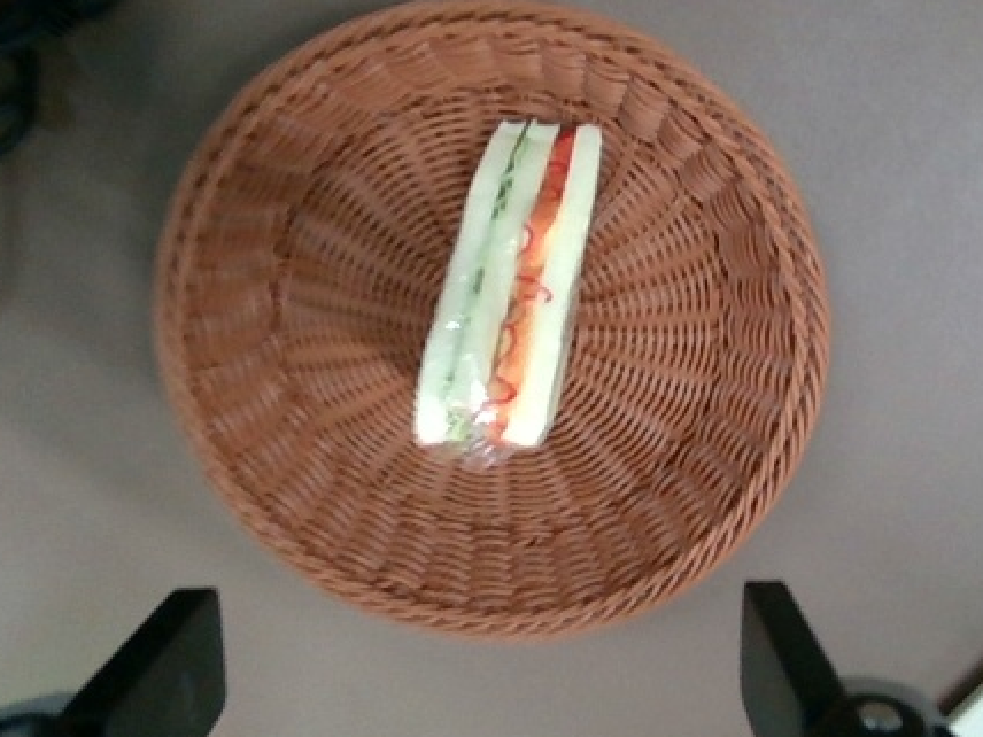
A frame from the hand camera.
To fit around the round reddish-brown basket, the fingers should spread 11 in.
The picture puts the sandwich at a depth of 14 in.
The distance from the camera to the round reddish-brown basket is 17 in.
